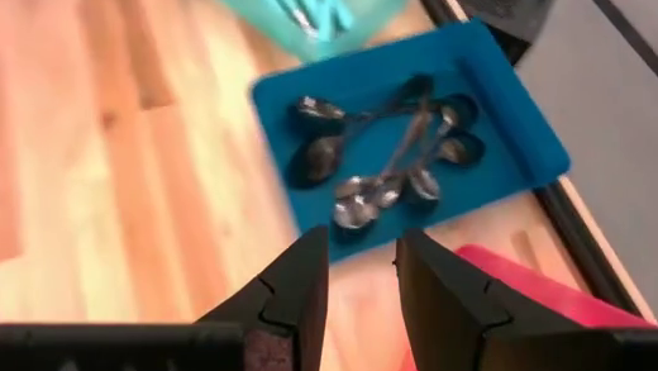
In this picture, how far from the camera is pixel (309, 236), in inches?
3.8
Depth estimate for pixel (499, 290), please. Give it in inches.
2.8
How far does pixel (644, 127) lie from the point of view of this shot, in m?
1.497
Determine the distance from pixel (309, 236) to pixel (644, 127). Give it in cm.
183.0
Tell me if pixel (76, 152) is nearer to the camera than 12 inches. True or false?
False.
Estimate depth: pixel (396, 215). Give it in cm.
41.0
